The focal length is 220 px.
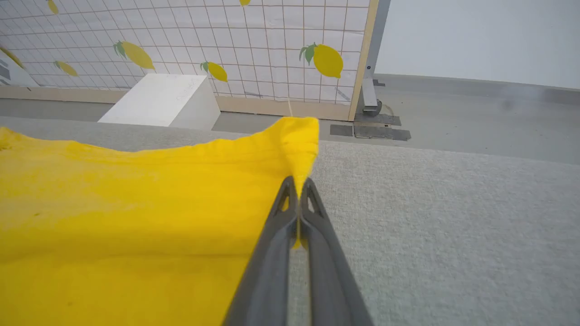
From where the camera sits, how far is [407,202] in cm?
15.4

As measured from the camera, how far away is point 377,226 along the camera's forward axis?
141mm

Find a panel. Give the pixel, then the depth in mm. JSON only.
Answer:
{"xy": [226, 45], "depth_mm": 626}

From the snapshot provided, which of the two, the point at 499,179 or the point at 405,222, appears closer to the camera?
the point at 405,222

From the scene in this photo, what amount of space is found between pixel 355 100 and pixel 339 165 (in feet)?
1.86

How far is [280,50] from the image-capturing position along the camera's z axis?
2.012ft

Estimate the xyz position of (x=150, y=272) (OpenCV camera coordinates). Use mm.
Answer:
(-84, 67, 131)

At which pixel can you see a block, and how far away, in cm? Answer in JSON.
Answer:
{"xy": [166, 102], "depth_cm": 63.5}

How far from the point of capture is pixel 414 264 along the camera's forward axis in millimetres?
125

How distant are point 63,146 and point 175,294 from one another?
195 millimetres

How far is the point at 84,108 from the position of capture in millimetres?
885

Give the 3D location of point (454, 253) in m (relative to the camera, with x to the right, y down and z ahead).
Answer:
(0.097, 0.055, 0.128)

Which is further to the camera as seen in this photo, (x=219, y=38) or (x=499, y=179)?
(x=219, y=38)

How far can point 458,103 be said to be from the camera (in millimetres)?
804

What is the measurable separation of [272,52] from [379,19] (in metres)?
0.34

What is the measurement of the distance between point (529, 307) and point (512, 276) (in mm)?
16

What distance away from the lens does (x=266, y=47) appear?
0.61 metres

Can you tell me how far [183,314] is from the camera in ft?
0.38
